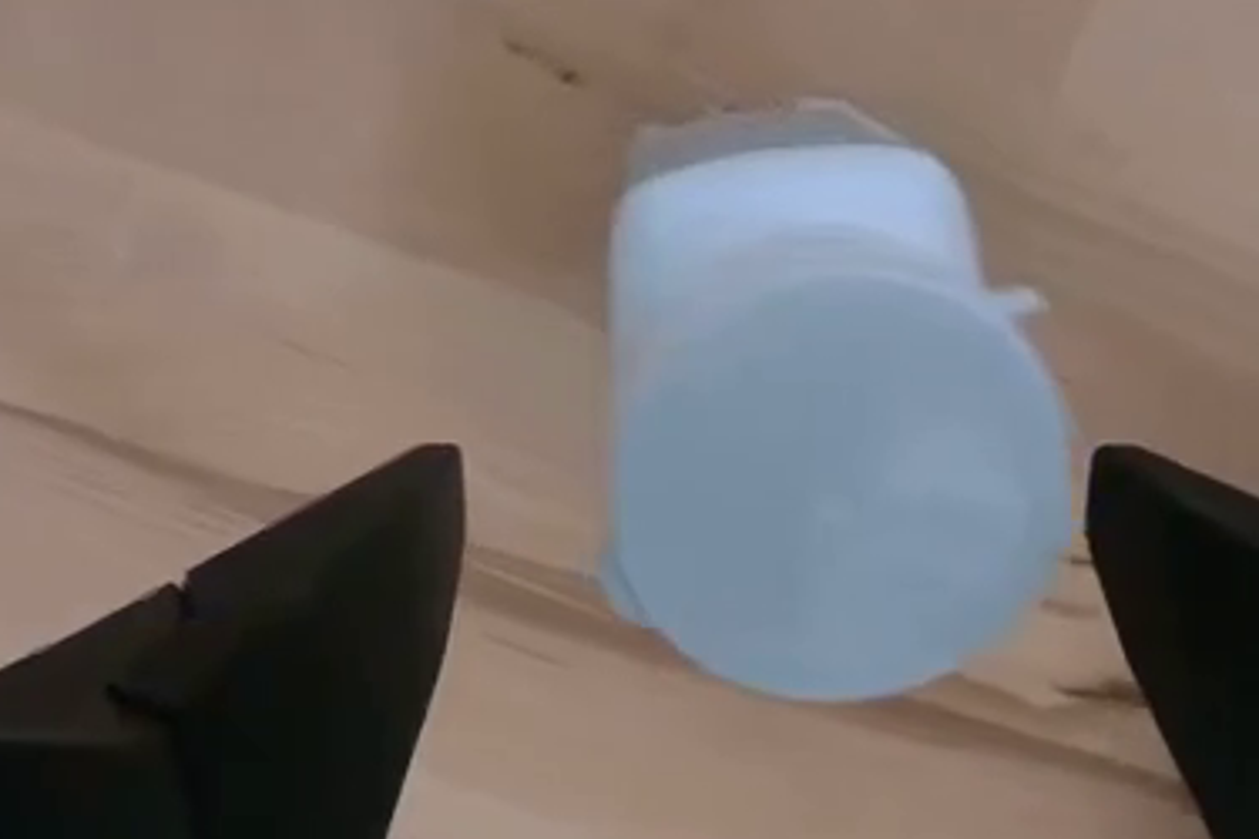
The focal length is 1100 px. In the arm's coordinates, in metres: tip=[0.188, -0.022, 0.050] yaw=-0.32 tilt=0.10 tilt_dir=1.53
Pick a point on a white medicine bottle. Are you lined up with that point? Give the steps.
White medicine bottle: at (804, 374)
Where the gripper would land: (793, 483)
Error right in the picture ≈ 0.000 m
Error up in the picture ≈ 0.017 m
Picture right, in the arm's axes = (cos(yaw), sin(yaw)) = (cos(-0.32), sin(-0.32)) = (0.949, -0.315)
Picture up, in the arm's axes = (-sin(yaw), cos(yaw)) = (0.315, 0.949)
Move = error right × picture right + error up × picture up = 0.000 × (0.949, -0.315) + 0.017 × (0.315, 0.949) = (0.005, 0.016) m
Goal = tip + move = (0.188, -0.022) + (0.005, 0.016) = (0.193, -0.006) m
Length of the move = √(0.005² + 0.016²) = 0.017 m
Lined up (within 0.02 m)? 0.017 < 0.02, so yes
